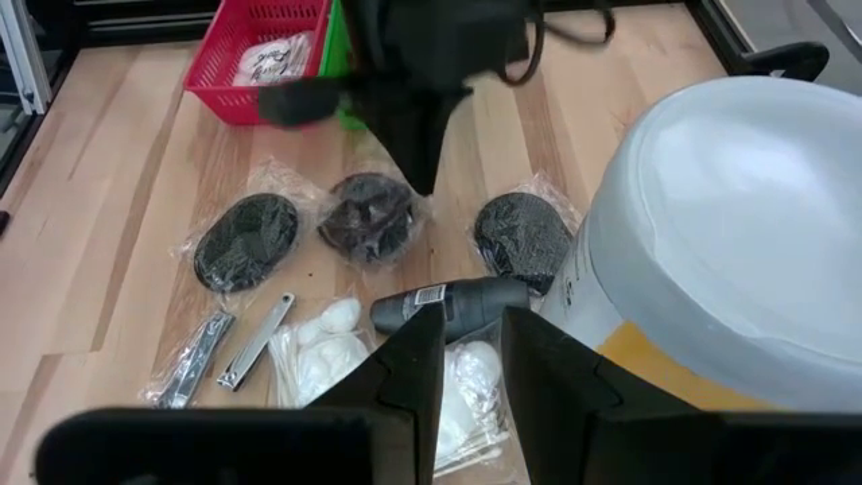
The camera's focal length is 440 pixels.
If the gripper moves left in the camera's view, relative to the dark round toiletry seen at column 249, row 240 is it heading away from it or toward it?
Toward it
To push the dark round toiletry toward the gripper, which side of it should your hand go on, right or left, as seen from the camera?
Left
